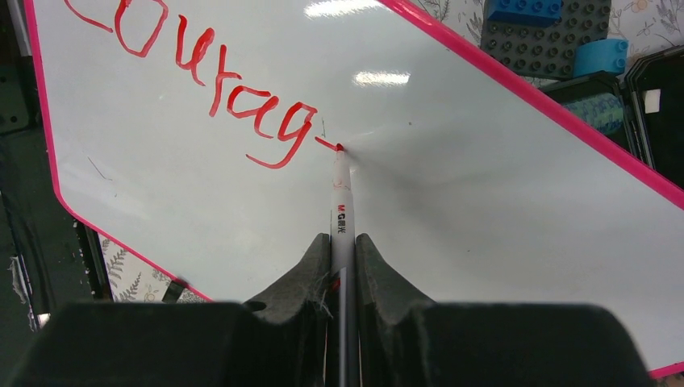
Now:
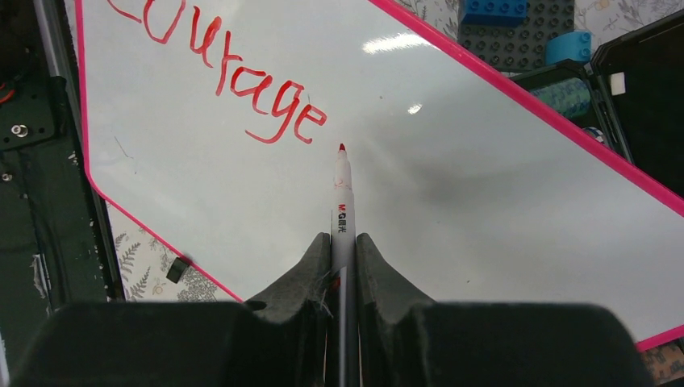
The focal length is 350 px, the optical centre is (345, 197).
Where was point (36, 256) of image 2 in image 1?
[14, 259]
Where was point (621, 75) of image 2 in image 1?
[657, 92]
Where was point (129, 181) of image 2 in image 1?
[117, 189]
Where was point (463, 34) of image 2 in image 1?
[488, 32]
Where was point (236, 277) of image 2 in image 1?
[236, 294]
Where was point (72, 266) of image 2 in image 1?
[55, 270]
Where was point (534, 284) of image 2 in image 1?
hidden
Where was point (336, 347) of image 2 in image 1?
on the gripper
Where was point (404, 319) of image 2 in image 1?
on the gripper
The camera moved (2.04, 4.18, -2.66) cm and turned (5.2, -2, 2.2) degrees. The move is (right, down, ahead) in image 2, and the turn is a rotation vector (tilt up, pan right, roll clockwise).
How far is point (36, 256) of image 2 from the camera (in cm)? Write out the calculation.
Same point in image 1: (14, 259)
Lens distortion: small
Without the rotation = (14, 259) rotated by (-5.2, 2, -2.2) degrees = (33, 302)
Disparity in y = 302 - 256 = 46 px
Pixels from centre = 302 - 197 = 105 px
Depth = (focal length * move down - pixels from centre * move ahead) / disparity = (350 * 4.18 - 105 * (-2.66)) / 46 = (1463 - (-279.3)) / 46 = 1742.3 / 46 = 37.9 cm
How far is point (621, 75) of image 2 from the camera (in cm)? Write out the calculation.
Same point in image 1: (657, 92)
Lens distortion: small
Without the rotation = (657, 92) rotated by (-5.2, 2, -2.2) degrees = (668, 111)
Disparity in x = 668 - 621 = 47 px
Pixels from centre = 668 - 345 = 323 px
Depth = (focal length * move right - pixels from centre * move ahead) / disparity = (350 * 2.04 - 323 * (-2.66)) / 47 = (714 - (-859.18)) / 47 = 1573.18 / 47 = 33.5 cm
